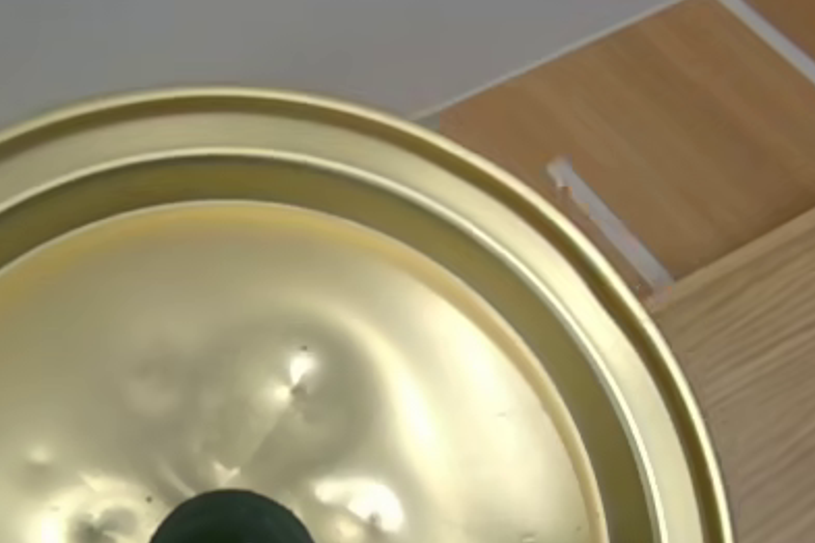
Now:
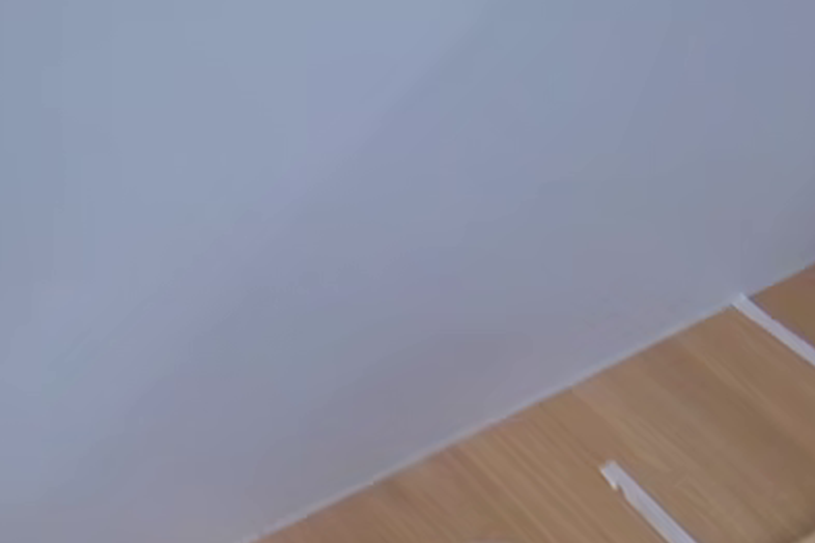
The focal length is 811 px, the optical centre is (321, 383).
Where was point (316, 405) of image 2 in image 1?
[223, 60]
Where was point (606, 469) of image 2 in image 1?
[553, 166]
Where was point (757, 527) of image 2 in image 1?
[707, 230]
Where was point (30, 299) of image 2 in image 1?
out of view
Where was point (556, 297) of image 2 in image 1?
out of view
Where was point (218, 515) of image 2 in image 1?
hidden
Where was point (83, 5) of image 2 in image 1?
out of view
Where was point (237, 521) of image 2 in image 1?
hidden
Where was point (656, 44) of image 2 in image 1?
out of view
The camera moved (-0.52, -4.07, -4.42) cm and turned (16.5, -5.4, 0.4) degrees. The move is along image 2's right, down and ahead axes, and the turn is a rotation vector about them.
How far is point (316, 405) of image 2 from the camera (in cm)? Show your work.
Same point in image 1: (223, 60)
Lens distortion: small
Corrected for the turn = (223, 60) rotated by (-16.5, 5.4, -0.4) degrees = (303, 311)
Disparity in y = 311 - 405 = -94 px
Pixels from centre = 311 - 383 = -72 px
Depth = (focal length * move down - pixels from centre * move ahead) / disparity = (811 * (-4.07) - (-72) * (-4.42)) / (-94) = (-3300.77 - 318.24) / (-94) = -3619.01 / (-94) = 38.5 cm
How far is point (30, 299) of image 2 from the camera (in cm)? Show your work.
Same point in image 1: out of view, so can't triangulate
Depth ~ 25.8 cm
